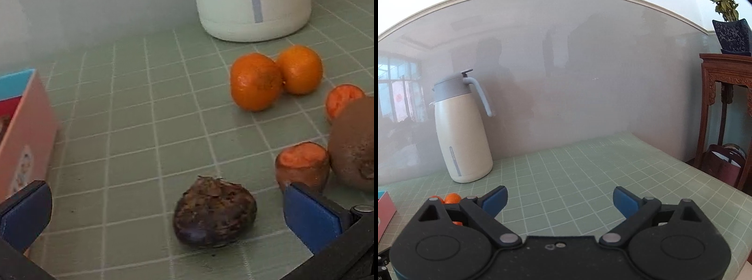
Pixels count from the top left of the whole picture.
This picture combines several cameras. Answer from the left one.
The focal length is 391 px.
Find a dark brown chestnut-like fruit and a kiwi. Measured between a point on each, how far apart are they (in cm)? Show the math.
Dark brown chestnut-like fruit: pixel (214, 218), depth: about 17.9 cm
Kiwi: pixel (370, 143), depth: about 17.3 cm
Difference across the image: about 8.6 cm
Depth difference = 17.9 - 17.3 = 0.6 cm
Straight-line distance = sqrt(difference across the image^2 + depth difference^2) = sqrt(8.6^2 + 0.6^2) = 8.6 cm
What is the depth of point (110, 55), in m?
0.442
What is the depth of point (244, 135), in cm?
26.7
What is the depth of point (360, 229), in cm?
8.1
